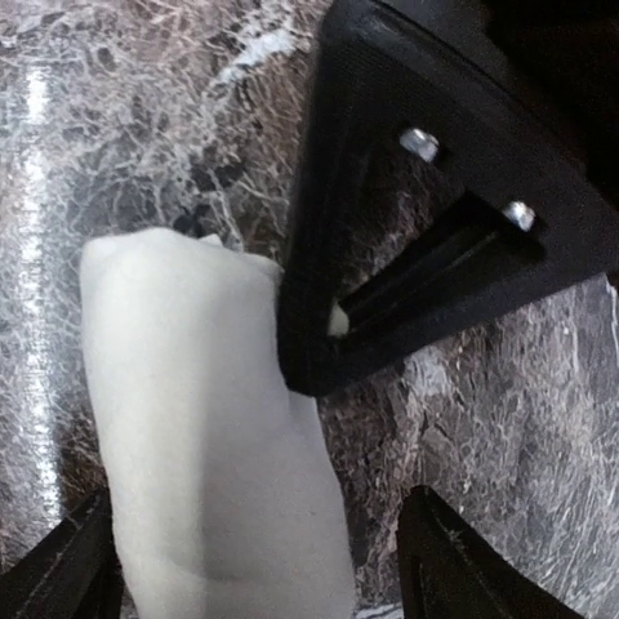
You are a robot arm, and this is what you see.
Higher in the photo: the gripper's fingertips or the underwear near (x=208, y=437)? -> The underwear near (x=208, y=437)
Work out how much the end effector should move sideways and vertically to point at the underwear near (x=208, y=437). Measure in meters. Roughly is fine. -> Left by 0.01 m / up by 0.03 m
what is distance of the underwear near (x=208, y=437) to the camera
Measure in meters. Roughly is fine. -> About 0.07 m
